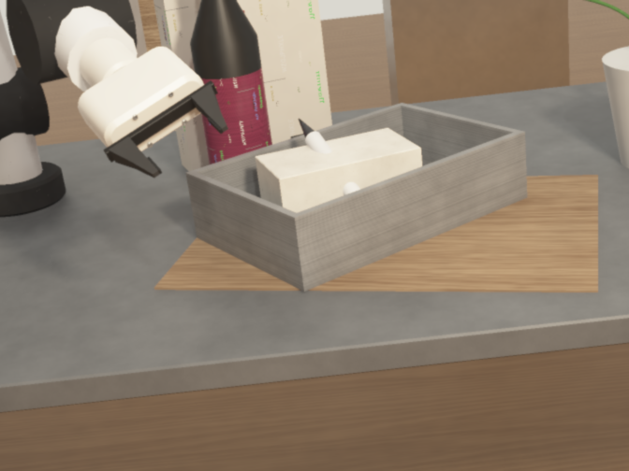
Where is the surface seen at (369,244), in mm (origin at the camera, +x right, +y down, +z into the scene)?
(53, 9, 1001)

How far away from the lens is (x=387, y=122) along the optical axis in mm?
1230

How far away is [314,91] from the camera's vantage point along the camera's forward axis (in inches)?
52.93

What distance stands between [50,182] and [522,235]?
1.916 feet

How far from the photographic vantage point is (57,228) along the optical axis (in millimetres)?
1203

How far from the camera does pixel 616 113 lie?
1.15m

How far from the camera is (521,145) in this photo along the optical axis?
3.590ft

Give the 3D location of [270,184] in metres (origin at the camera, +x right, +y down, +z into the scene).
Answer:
(-0.044, -0.051, 1.047)

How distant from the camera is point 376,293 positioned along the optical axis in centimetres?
95.2

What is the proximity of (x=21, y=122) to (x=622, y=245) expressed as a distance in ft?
2.31

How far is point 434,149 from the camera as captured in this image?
1.21 metres

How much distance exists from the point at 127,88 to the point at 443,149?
466mm

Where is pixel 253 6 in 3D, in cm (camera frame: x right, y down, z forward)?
(-7.5, -28.3, 127.8)

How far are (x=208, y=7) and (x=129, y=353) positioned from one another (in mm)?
421

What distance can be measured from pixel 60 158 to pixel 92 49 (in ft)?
1.97

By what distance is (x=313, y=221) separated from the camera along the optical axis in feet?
3.12

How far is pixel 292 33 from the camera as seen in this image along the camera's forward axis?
4.291 ft
